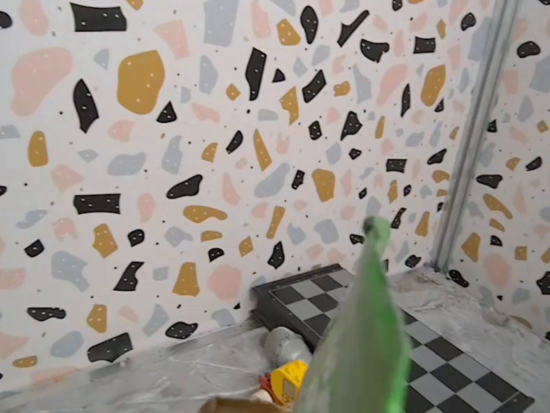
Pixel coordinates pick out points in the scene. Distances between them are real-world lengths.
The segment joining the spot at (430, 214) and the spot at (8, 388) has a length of 745 millimeters.
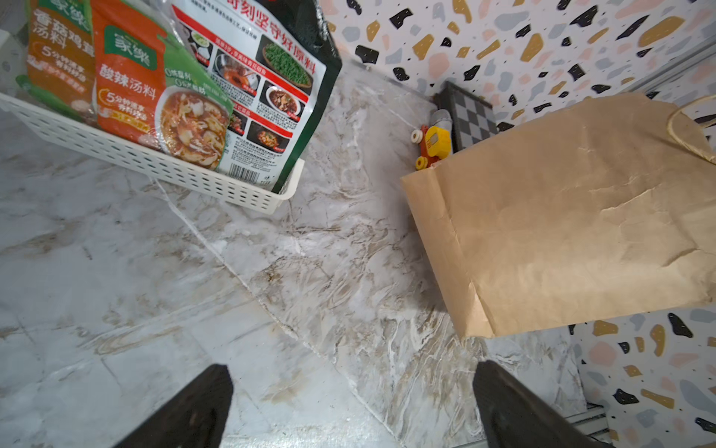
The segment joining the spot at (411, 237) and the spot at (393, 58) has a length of 406 millimeters.
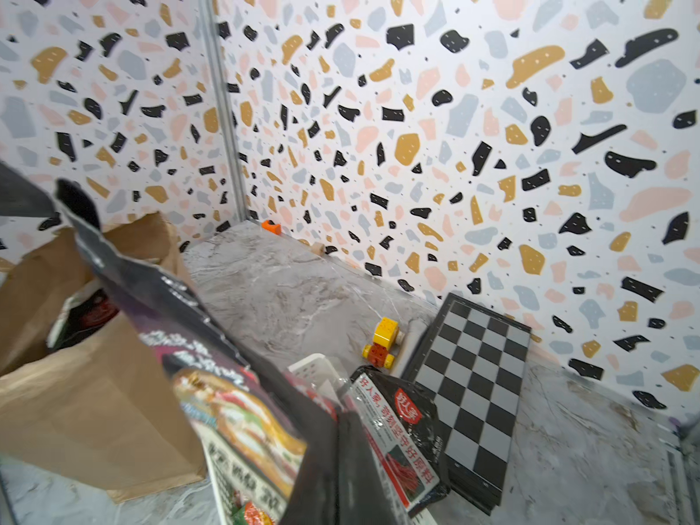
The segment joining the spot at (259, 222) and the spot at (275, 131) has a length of 320 millimeters.
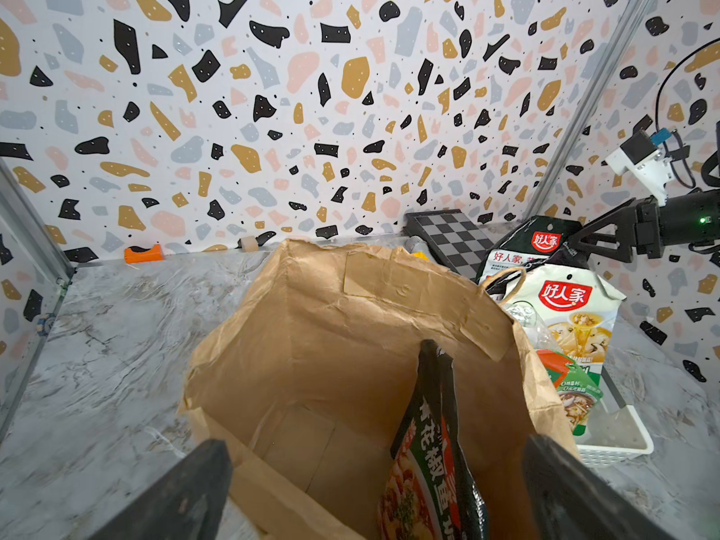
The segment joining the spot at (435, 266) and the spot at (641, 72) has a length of 823 millimeters.
